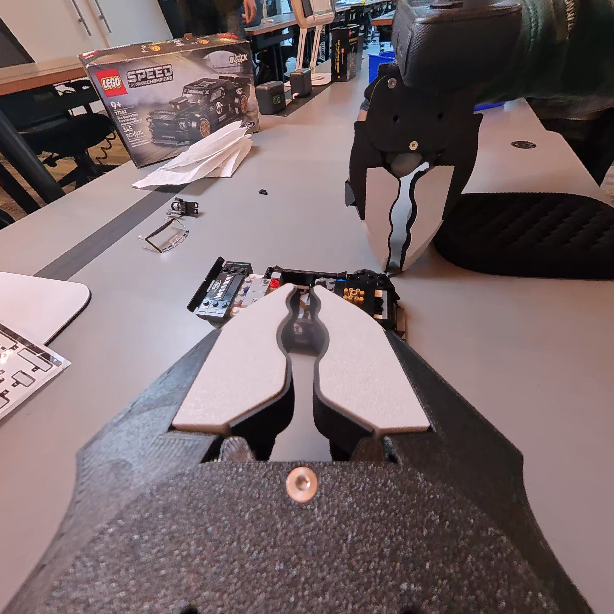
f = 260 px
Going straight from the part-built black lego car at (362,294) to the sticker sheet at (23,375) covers 26.8 cm.
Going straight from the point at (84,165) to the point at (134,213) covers 204.4 cm.
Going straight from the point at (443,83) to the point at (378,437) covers 14.9 cm.
